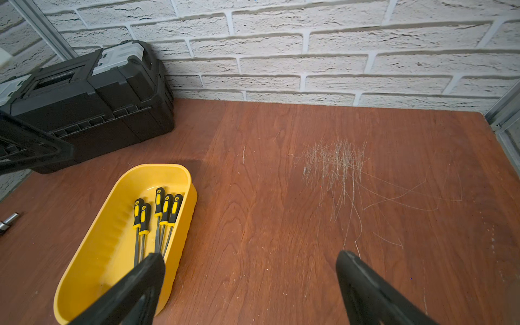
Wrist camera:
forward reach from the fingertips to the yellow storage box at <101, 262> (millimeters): 153
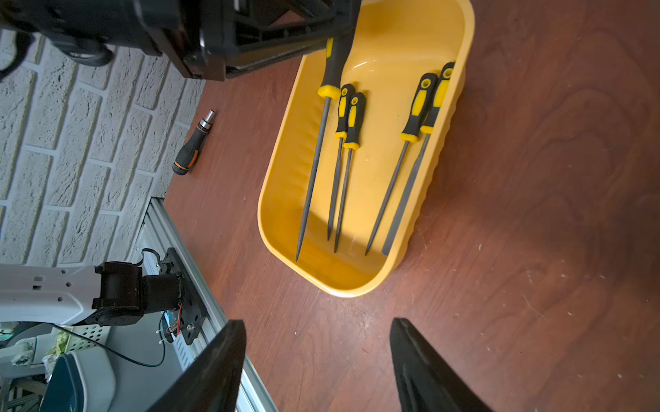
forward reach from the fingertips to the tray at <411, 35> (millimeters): 205
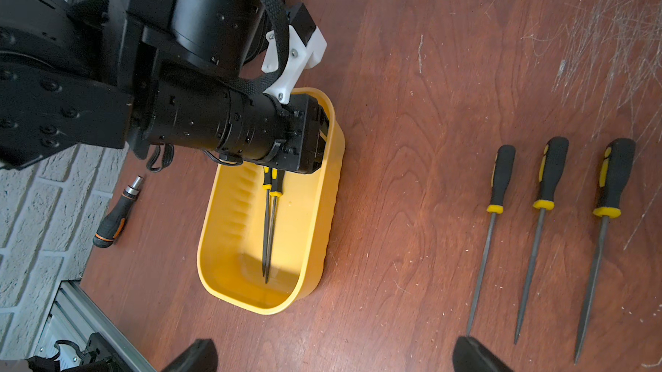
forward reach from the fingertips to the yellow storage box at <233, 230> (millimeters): 244
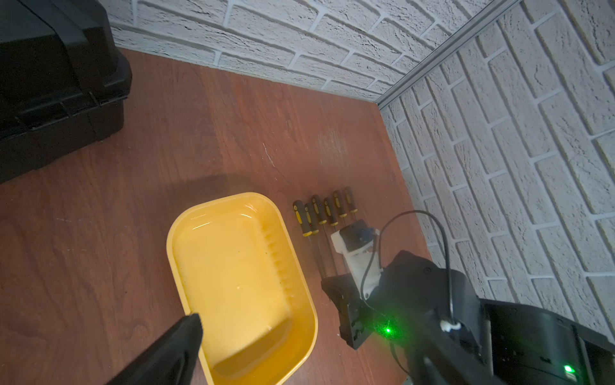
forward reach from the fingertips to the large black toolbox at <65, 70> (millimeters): 161
